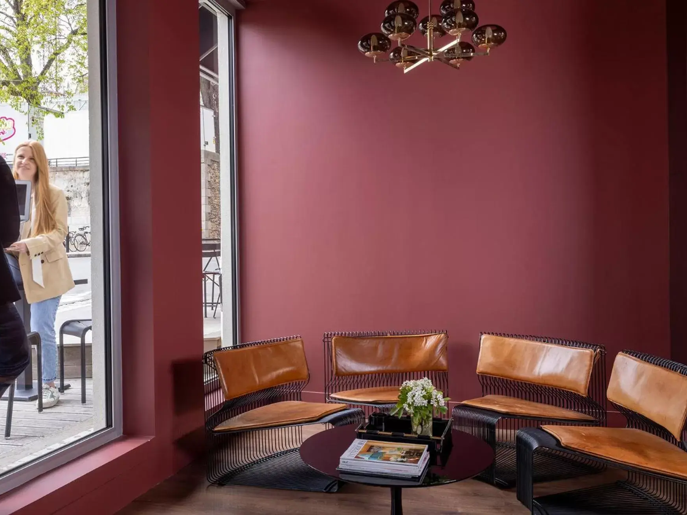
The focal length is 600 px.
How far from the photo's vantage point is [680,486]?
10.4 feet

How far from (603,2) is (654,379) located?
273 centimetres

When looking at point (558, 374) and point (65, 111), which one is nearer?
point (65, 111)

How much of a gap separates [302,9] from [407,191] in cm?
172

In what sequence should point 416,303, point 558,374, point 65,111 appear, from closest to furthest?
point 65,111 → point 558,374 → point 416,303

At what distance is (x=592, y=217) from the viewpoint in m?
4.30

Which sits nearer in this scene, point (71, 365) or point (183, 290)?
point (71, 365)

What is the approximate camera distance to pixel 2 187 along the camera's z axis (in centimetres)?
272

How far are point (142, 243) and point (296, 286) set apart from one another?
163 cm

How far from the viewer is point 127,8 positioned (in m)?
3.47

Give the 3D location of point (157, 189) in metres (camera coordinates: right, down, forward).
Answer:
(-1.09, -0.40, 3.54)

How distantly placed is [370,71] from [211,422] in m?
2.87

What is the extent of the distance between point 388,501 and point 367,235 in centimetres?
210

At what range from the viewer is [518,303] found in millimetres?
4450

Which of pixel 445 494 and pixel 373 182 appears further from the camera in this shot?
pixel 373 182

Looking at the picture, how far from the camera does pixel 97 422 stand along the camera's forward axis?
3.37 meters

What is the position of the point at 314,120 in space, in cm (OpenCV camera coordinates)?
(-23, -110, 481)

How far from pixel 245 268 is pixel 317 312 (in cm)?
72

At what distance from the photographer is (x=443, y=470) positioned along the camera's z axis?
8.43 feet

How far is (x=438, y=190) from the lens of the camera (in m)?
4.60

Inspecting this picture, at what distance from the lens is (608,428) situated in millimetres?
3193

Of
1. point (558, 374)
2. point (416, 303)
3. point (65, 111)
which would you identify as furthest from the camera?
point (416, 303)

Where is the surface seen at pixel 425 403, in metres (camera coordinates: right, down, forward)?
(0.39, 0.71, 2.89)
